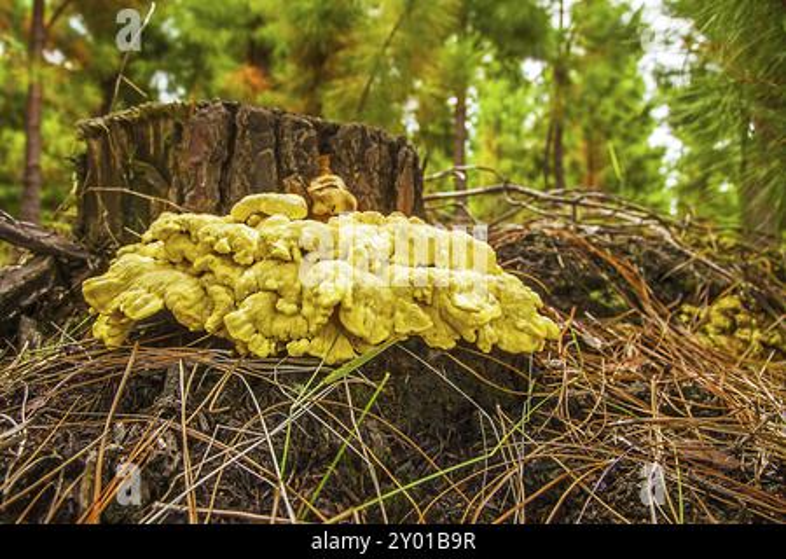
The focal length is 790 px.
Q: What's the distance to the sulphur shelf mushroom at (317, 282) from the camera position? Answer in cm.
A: 63.5 centimetres.
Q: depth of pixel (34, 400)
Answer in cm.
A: 65.6 centimetres.
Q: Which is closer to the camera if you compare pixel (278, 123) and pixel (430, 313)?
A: Pixel (430, 313).
